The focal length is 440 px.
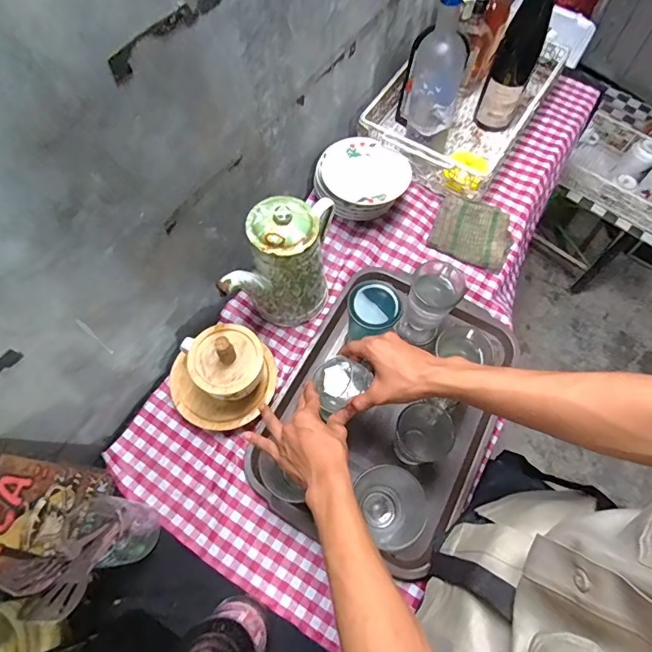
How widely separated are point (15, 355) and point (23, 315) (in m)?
0.045

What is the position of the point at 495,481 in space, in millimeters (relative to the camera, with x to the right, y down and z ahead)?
(258, 236, 673)

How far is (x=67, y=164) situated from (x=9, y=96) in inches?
2.70

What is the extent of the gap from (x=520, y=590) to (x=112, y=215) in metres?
0.509

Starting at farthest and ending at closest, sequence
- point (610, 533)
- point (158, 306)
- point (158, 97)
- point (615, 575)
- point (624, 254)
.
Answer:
point (624, 254), point (158, 306), point (158, 97), point (610, 533), point (615, 575)

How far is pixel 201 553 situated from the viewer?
586mm

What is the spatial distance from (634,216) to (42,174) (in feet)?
4.503

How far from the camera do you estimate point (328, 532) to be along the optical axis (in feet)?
1.352

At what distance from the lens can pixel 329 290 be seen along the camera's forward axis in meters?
0.755

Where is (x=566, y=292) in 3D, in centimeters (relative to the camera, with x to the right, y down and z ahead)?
(85.0, -11.8, 156.4)

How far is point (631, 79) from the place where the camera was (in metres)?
1.423

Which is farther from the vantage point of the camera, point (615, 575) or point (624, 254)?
point (624, 254)

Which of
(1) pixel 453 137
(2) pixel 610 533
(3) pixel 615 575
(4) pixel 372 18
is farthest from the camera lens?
(1) pixel 453 137

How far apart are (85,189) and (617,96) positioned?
1637 mm

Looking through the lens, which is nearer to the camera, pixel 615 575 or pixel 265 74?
pixel 615 575

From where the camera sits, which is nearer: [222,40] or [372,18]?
[222,40]

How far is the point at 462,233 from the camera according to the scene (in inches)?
29.91

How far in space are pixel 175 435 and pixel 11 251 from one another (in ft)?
1.190

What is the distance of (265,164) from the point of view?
643 millimetres

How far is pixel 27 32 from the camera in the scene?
30.0 centimetres

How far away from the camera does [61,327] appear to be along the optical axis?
469mm

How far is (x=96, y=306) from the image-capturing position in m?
0.497

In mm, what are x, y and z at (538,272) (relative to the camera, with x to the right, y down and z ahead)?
(768, -193, 1597)
